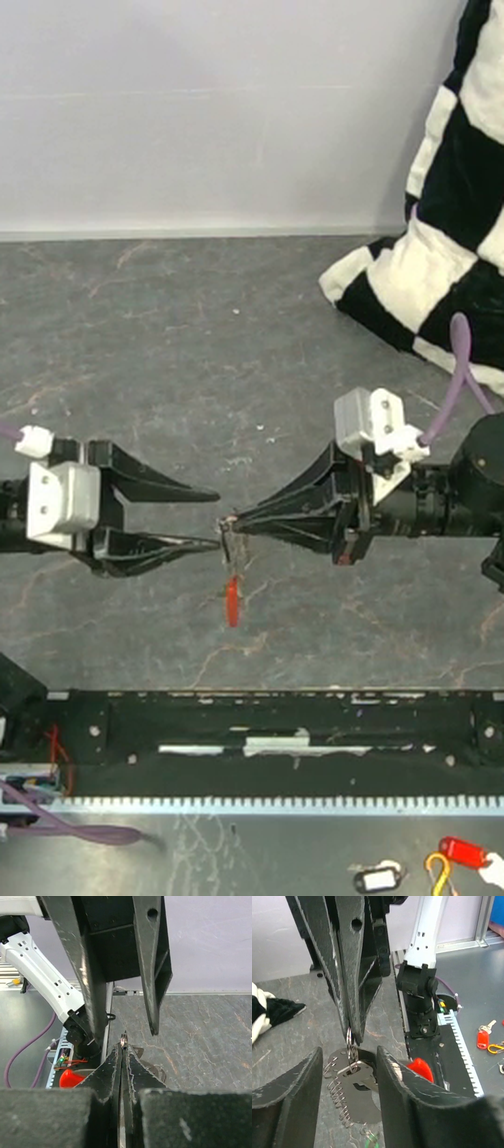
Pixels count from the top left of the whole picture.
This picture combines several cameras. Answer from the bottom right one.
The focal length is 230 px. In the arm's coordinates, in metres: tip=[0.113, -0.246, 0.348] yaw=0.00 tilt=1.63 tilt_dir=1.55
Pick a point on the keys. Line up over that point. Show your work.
Keys: at (362, 1073)
Going straight down, the gripper lands at: (350, 1054)
Offset right in the image ≈ 0.005 m
Offset up in the image ≈ -0.007 m
Image right, in the arm's axes = (cos(yaw), sin(yaw)) = (cos(0.00), sin(0.00)) = (1.000, 0.000)
Image up, in the arm's axes = (-sin(yaw), cos(yaw)) = (0.000, 1.000)
Move = offset right × image right + offset up × image up = 0.005 × (1.000, 0.000) + (-0.007) × (0.000, 1.000) = (0.005, -0.007) m
Target = tip + move = (0.113, -0.246) + (0.005, -0.007) = (0.118, -0.253) m
Distance to move = √(0.005² + (-0.007)²) = 0.009 m
Lined up before the move (within 0.02 m)? 0.009 < 0.02, so yes
